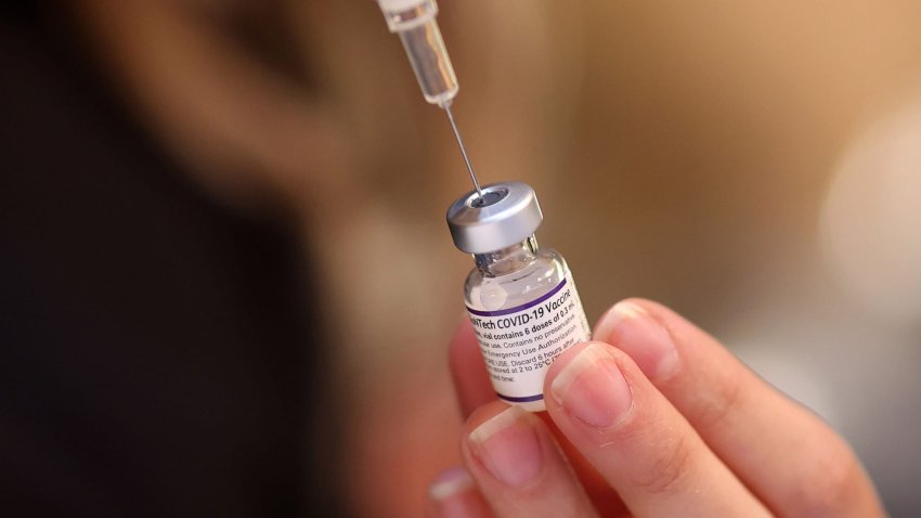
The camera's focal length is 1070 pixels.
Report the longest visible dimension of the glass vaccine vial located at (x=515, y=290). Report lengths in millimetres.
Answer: 34
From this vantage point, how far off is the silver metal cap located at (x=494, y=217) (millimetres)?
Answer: 153
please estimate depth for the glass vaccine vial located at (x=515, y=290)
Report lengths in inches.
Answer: 6.3
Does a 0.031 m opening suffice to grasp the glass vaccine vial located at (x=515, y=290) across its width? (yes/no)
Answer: Yes.
